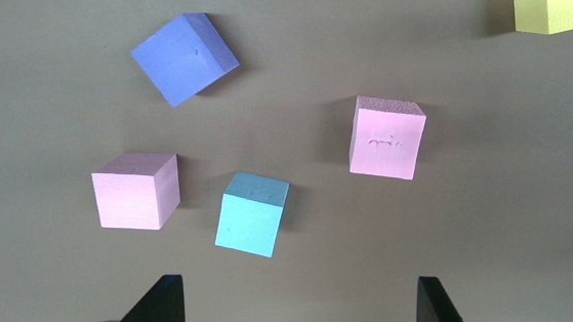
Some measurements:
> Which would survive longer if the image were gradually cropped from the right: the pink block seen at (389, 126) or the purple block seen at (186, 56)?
The purple block
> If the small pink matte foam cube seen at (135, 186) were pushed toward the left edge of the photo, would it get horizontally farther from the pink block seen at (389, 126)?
Yes
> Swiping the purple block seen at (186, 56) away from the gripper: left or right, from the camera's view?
Left
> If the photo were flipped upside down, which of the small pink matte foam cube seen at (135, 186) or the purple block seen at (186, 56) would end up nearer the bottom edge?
The purple block
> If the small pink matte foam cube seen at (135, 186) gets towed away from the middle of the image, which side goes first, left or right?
Left
